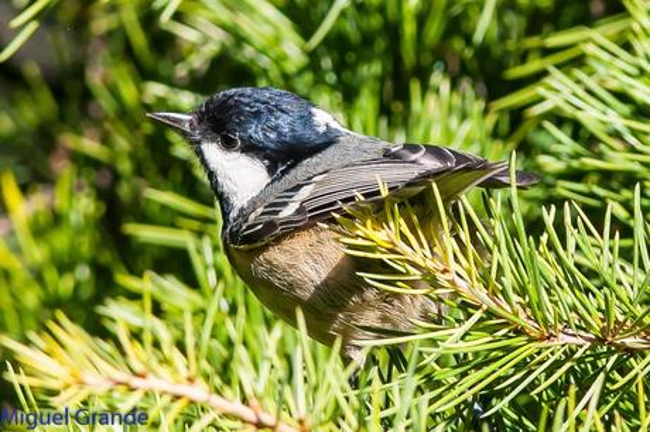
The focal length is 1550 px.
[request] I'd like the distance from the camera to the bird at (305, 198).
[reply] 32.8 cm
[request] How far away from the viewer does point (192, 188) sit?
[reply] 36.7 cm
[request] If I'm looking through this camera, how far away is point (106, 240)?
[reply] 36.3 cm
[request] What's the depth to point (379, 4)?
[reply] 34.6 cm
[request] What's the z-distance of point (435, 26) from the camera?
[reply] 34.5 cm
[request] Work out how far the bird at (305, 198) is from point (192, 188).
[reply] 4.7 cm
